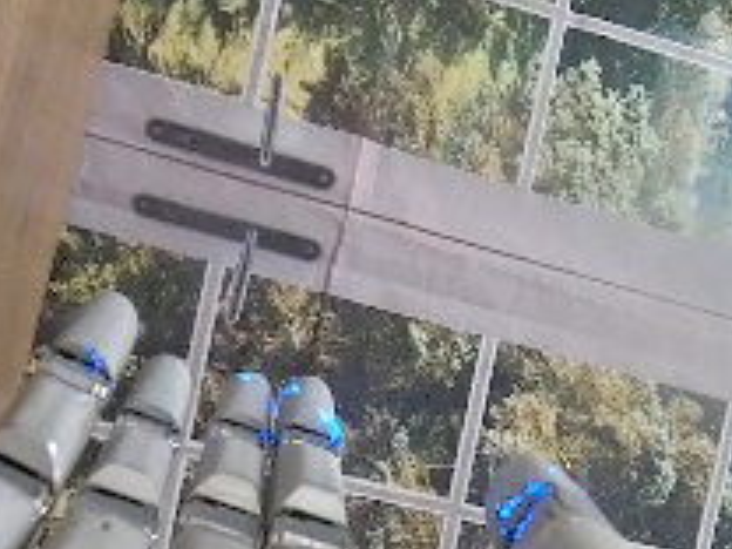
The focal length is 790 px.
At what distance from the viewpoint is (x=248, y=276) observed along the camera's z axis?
533 millimetres

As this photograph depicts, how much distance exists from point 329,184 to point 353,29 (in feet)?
0.322

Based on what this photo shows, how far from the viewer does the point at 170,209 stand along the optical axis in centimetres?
52.7

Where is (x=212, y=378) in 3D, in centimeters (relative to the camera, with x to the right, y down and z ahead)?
(-10.3, 6.6, 51.9)

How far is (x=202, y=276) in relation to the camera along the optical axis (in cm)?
52.7

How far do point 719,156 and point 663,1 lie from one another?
10.9cm

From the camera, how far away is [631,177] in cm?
59.9

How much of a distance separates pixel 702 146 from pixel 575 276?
12.9cm

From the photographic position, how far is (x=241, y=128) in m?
0.543

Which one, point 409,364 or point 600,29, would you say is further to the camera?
point 600,29

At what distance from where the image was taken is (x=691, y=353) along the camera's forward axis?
59.5 centimetres

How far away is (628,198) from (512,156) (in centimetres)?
9.1

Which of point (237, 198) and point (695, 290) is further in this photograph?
point (695, 290)

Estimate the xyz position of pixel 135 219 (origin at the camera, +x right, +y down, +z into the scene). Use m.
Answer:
(-0.152, -0.030, 0.522)

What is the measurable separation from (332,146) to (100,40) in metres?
0.157

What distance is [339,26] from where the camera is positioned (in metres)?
0.569

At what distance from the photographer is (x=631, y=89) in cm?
60.6

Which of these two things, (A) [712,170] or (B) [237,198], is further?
(A) [712,170]

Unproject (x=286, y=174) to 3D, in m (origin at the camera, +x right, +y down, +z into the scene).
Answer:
(-0.054, -0.058, 0.546)

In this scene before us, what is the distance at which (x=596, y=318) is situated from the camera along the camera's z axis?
1.913ft

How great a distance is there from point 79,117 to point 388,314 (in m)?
0.229
